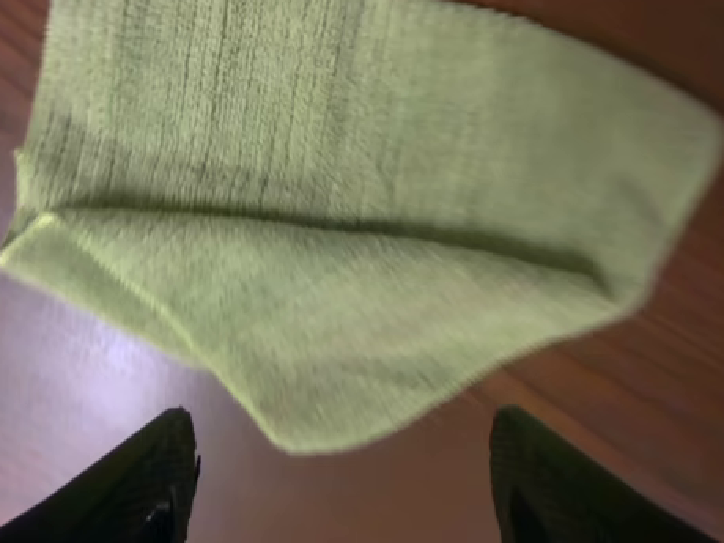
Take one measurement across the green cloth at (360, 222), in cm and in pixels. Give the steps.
Real span: about 30.8 cm
Edge pixels: (29, 131), (642, 300)
Span in pixels = sqrt((642 - 29)^2 + (300 - 131)^2) = 636 px
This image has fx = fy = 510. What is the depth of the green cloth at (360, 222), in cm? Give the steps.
Distance = focal length * real span / span in pixels = 510 * 30.8 / 636 = 24.7 cm
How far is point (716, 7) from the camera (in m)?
0.217
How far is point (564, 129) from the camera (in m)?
0.232
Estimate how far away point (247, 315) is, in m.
0.260
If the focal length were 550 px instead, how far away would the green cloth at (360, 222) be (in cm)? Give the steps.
Distance = focal length * real span / span in pixels = 550 * 30.8 / 636 = 26.6 cm
